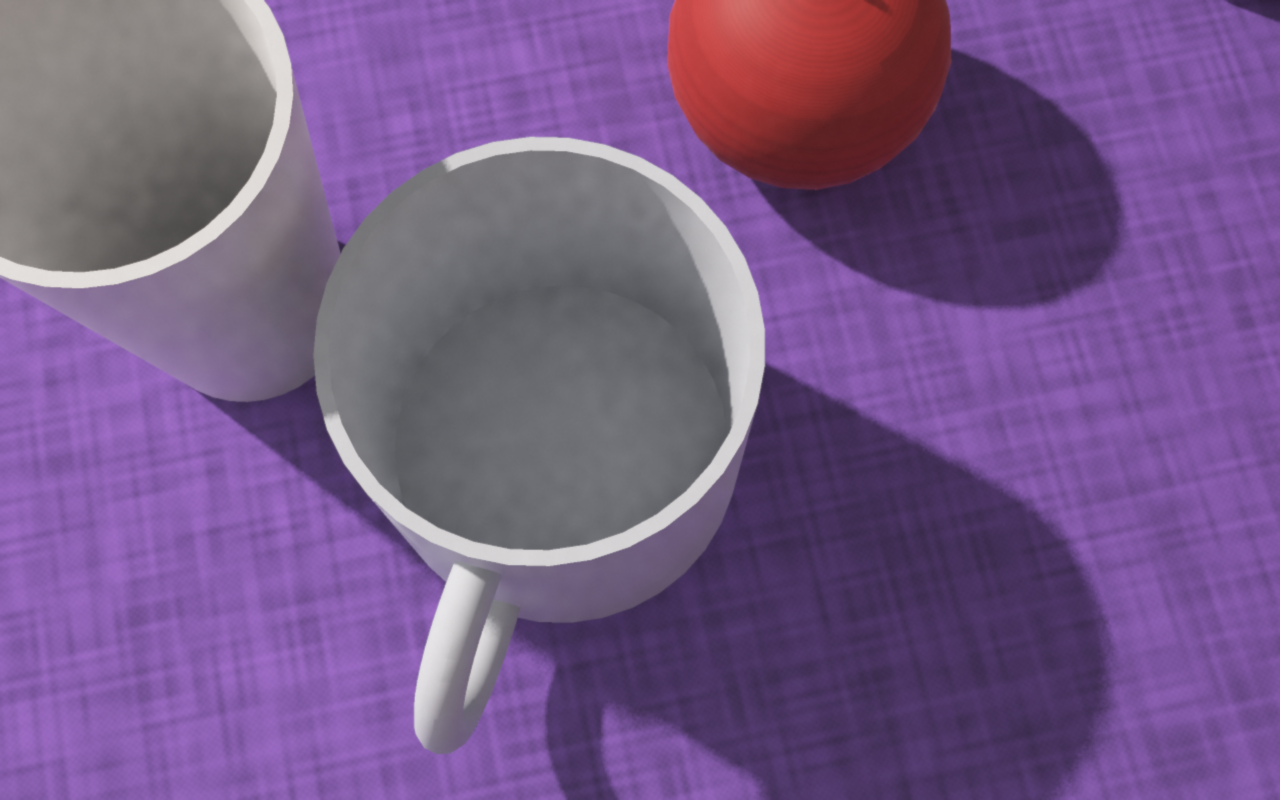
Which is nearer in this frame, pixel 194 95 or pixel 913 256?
pixel 194 95

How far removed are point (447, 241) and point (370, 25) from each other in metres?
0.106

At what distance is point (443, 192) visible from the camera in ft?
1.010

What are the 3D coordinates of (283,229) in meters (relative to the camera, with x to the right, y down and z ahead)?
(-0.072, -0.034, 0.291)

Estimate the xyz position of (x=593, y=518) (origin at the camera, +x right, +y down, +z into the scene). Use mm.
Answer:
(-12, 30, 362)

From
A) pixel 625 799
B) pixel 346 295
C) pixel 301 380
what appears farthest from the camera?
pixel 301 380

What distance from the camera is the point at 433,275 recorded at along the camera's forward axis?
0.341 m

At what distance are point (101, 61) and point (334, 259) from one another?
0.067m

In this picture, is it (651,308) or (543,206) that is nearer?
(543,206)

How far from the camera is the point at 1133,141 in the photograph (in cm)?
39.5

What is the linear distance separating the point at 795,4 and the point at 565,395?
11.2 cm

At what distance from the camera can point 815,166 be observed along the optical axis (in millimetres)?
352

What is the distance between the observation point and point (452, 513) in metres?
0.362

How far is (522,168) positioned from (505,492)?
0.091 metres

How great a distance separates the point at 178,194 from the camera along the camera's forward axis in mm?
365

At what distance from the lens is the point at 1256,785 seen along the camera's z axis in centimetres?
34.8

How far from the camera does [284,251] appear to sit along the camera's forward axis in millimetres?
299

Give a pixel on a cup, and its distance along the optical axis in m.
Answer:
(153, 171), 0.352 m
